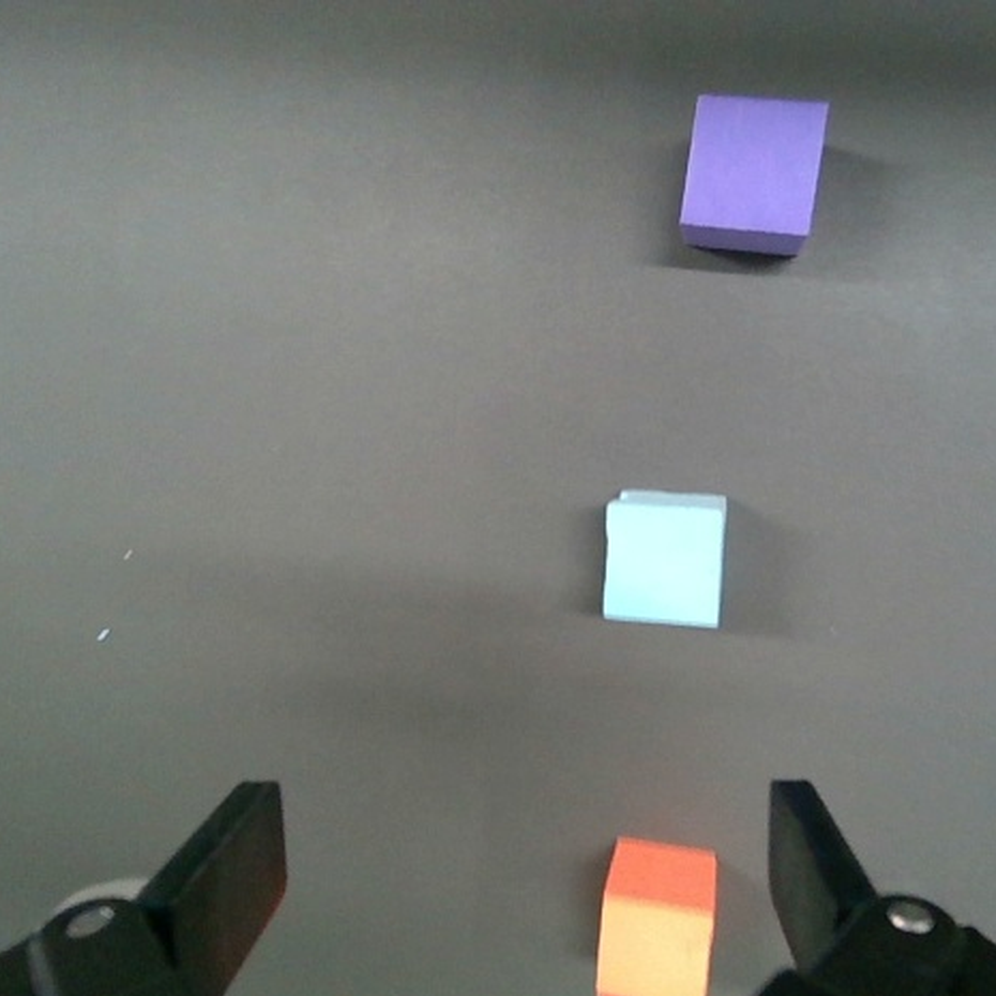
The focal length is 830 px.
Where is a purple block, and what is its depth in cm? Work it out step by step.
Position in the image: (757, 144)
Endpoints: (689, 165), (817, 180)
Size in the image = sqrt((817 - 689)**2 + (180 - 165)**2) = 129 px
Actual size ~ 6.0 cm
Depth = focal length * actual size / size in the image = 830 * 6.0 / 129 = 38.6 cm
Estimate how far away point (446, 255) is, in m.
0.48
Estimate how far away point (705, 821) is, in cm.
49.7
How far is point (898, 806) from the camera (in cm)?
47.4
